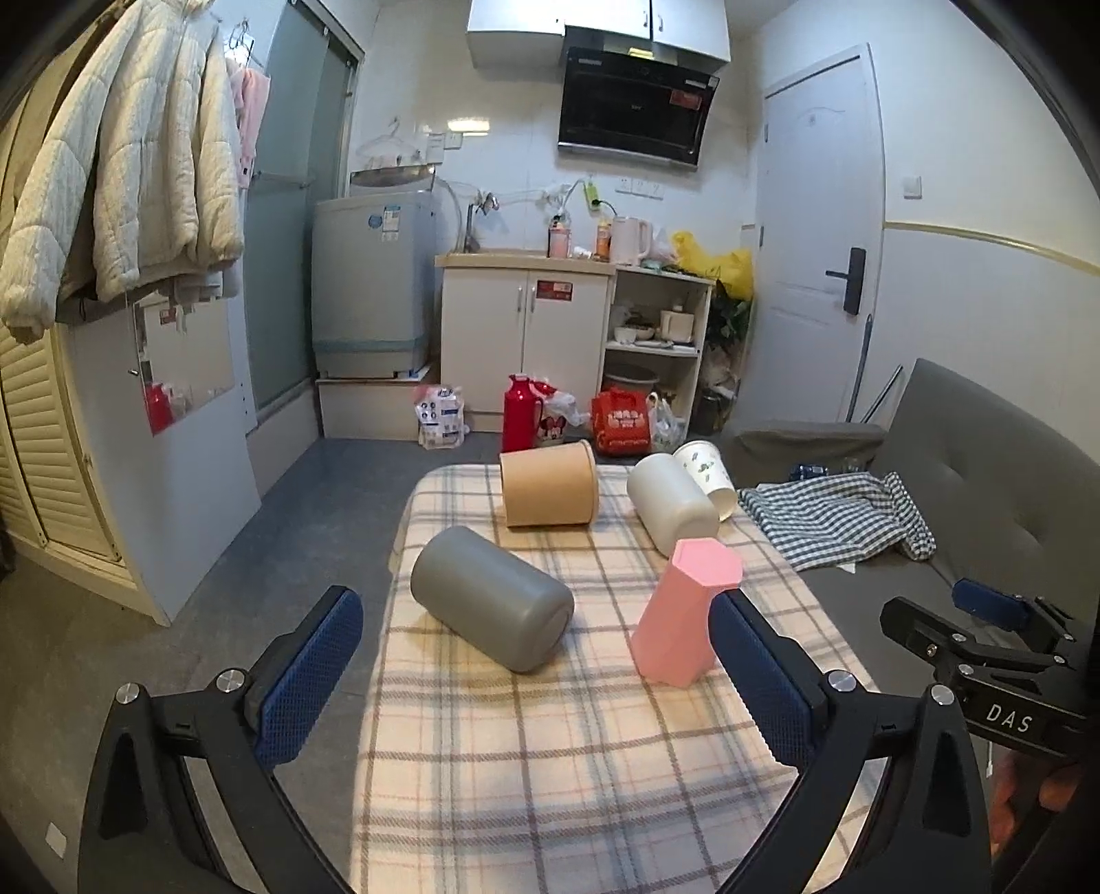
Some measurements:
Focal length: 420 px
Prompt: How far is it from the brown paper cup at column 548, row 485 over to the white cup at column 700, row 457? [mm]
Response: 199

Prompt: Any idea how wide the brown paper cup at column 548, row 485 is? [mm]
Response: 88

Prompt: Which lies at the greater depth: the brown paper cup at column 548, row 485 or the pink hexagonal cup at column 670, row 644?
Response: brown paper cup

